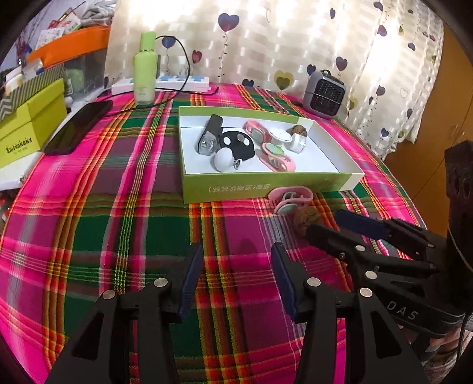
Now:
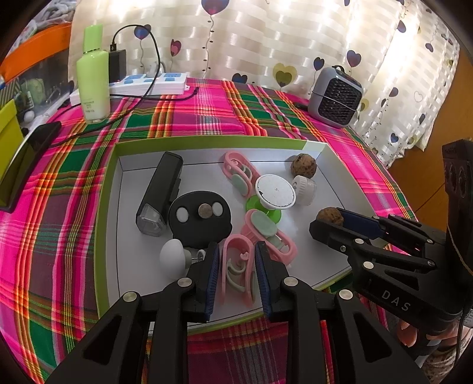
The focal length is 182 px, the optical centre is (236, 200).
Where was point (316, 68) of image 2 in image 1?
[309, 73]
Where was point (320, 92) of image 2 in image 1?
[311, 90]
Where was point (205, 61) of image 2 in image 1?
[220, 68]
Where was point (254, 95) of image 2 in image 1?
[260, 95]
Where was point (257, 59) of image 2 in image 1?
[261, 67]
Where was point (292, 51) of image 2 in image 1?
[289, 60]
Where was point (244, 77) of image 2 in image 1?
[252, 82]
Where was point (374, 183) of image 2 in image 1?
[357, 154]
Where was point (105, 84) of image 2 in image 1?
[153, 77]
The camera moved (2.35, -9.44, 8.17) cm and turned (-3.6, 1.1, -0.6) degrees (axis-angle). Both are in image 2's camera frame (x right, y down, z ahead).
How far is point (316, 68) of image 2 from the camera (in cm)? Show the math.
Match in image 1: (309, 73)
Lens distortion: too large to triangulate
Depth ≈ 38.7 cm
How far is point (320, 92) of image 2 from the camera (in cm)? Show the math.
Match in image 1: (311, 90)
Lens distortion: too large to triangulate
Depth ≈ 30.0 cm
